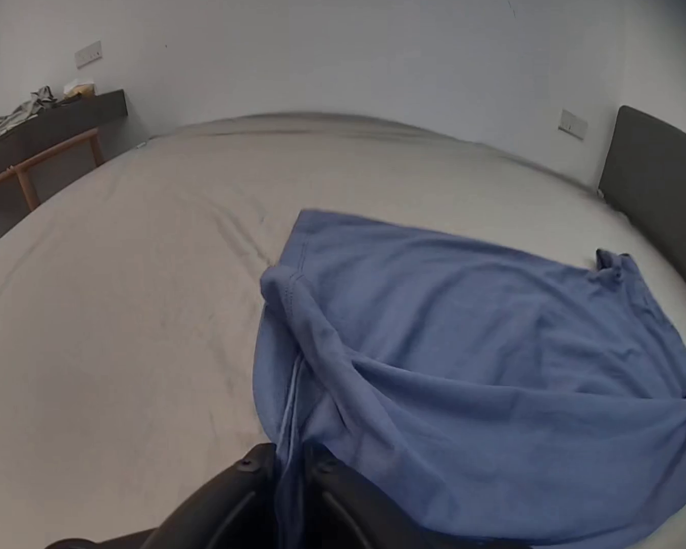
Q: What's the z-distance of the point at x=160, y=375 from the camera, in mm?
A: Close to 164 mm.
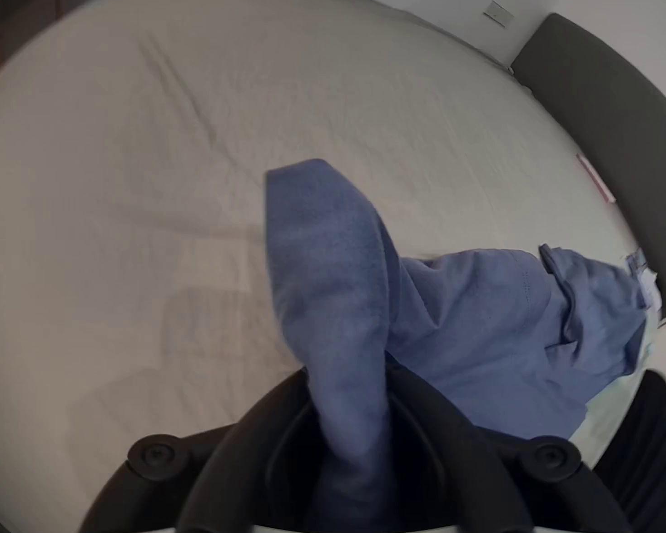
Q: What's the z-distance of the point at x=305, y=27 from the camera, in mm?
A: Close to 311 mm.
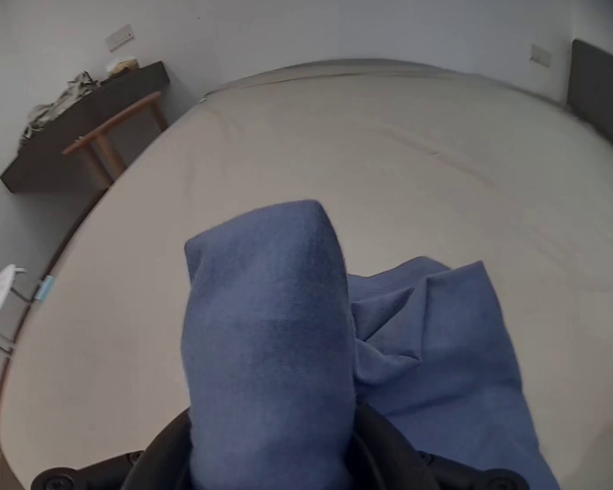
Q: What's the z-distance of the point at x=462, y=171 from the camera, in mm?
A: Close to 311 mm.
